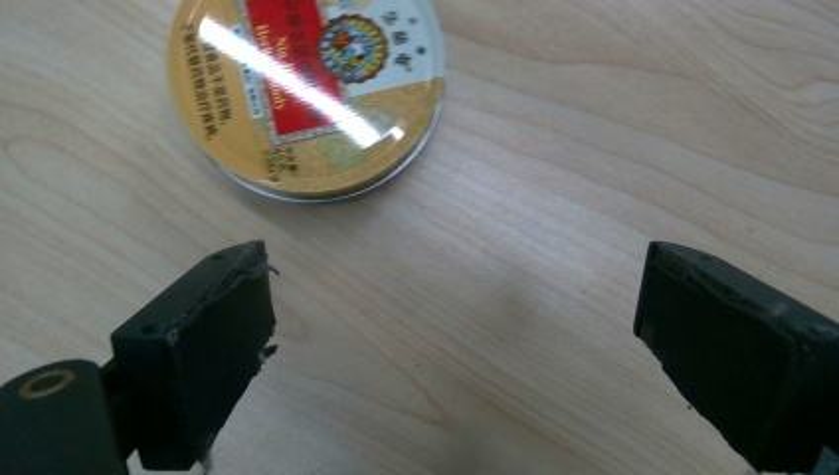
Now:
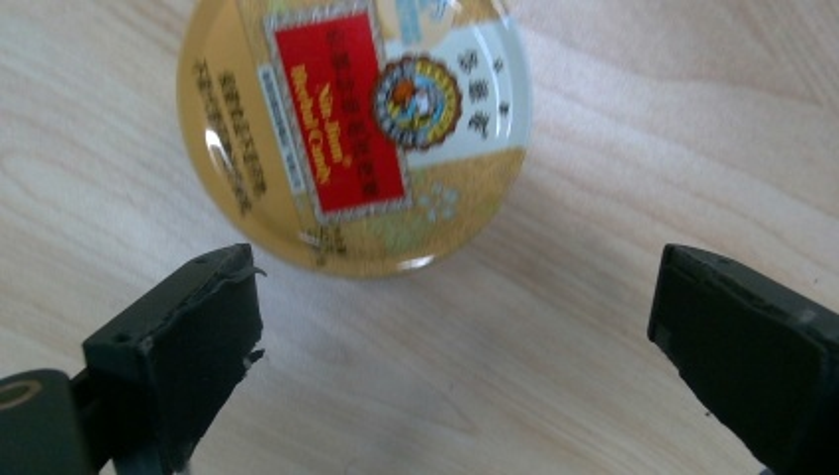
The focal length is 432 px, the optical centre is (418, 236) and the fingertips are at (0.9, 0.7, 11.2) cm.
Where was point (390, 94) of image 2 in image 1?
[332, 42]
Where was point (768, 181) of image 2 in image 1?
[671, 139]
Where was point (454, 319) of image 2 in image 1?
[411, 284]
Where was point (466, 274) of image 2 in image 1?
[417, 235]
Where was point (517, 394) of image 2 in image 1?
[487, 371]
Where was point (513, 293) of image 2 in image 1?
[466, 253]
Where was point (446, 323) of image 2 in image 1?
[404, 288]
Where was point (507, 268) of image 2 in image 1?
[454, 226]
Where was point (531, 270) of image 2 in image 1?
[476, 228]
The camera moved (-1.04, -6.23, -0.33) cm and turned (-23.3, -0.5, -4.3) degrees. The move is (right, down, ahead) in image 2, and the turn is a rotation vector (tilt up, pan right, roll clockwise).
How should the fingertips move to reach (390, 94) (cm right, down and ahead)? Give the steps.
Match in image 1: (332, 42)
Lens distortion: small
With the camera's turn undone = (332, 42) rotated by (23.3, 0.5, 4.3) degrees = (334, -244)
Shift in y = -244 − 94 = -338 px
Pixels from centre = -244 − 236 = -480 px
Depth = (focal length × move down − pixels from centre × move ahead) ÷ shift = (432 × (-6.23) − (-480) × (-0.33)) ÷ (-338) = (-2691.36 − 158.4) ÷ (-338) = -2849.76 ÷ (-338) = 8.4 cm
Right of the camera = (x − centre x) × depth ÷ focal length = (390 − 418) × 8.4 ÷ 432 = -0.5 cm
Down from the camera = (y − centre y) × depth ÷ focal length = (94 − 236) × 8.4 ÷ 432 = -2.8 cm
Offset = (right, down, depth) − fingertips = (-0.5, -2.8, 8.4) − (0.9, 0.7, 11.2) = (-1.4, -3.5, -2.8) cm
If I closed now, would that point be between the fingertips? no
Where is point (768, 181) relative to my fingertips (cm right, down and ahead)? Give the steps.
Match in image 1: (671, 139)
Lens distortion: small
With the camera's turn undone = (671, 139) rotated by (23.3, 0.5, 4.3) degrees = (741, -53)
Shift in y = -53 − 181 = -234 px
Pixels from centre = -53 − 236 = -289 px
Depth = (focal length × move down − pixels from centre × move ahead) ÷ shift = (432 × (-6.23) − (-289) × (-0.33)) ÷ (-234) = (-2691.36 − 95.37) ÷ (-234) = -2786.73 ÷ (-234) = 11.9 cm
Right of the camera ≈ 9.8 cm
Down from the camera ≈ -1.6 cm
Offset = (right, down, depth) − fingertips = (9.8, -1.6, 11.9) − (0.9, 0.7, 11.2) = (8.9, -2.3, 0.7) cm
If I closed now, would that point be between the fingertips? no
